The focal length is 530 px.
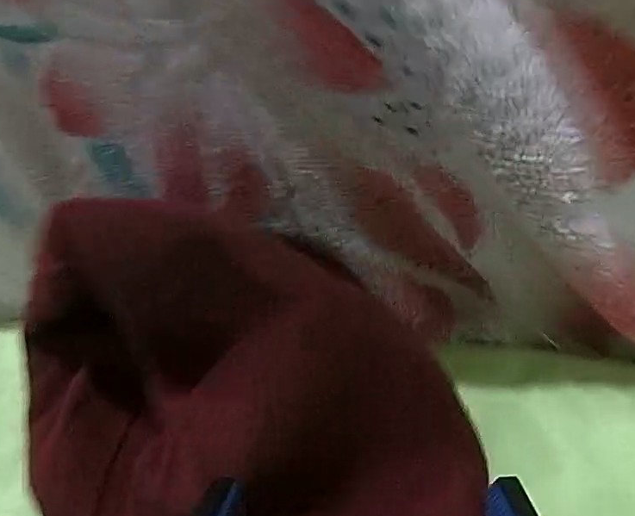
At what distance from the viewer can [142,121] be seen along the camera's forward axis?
162 millimetres

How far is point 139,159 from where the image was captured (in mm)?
172

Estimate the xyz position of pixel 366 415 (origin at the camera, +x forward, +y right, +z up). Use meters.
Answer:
(0.122, 0.012, -0.038)

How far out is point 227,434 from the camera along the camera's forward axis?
12.2 centimetres

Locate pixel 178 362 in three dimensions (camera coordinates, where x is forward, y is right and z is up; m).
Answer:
(0.135, -0.037, -0.026)

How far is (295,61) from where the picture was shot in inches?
5.08

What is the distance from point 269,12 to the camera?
0.123m

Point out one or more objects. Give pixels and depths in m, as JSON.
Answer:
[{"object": "maroon garment", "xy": [283, 406], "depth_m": 0.119}]

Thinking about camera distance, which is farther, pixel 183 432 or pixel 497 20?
pixel 183 432

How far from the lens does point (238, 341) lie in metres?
0.128

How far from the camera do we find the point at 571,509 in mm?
111

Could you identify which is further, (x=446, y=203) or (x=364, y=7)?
(x=446, y=203)

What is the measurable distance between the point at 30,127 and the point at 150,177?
0.206 ft

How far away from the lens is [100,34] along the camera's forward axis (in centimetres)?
14.7

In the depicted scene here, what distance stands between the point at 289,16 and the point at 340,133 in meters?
0.034

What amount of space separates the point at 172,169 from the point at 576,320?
0.133 meters
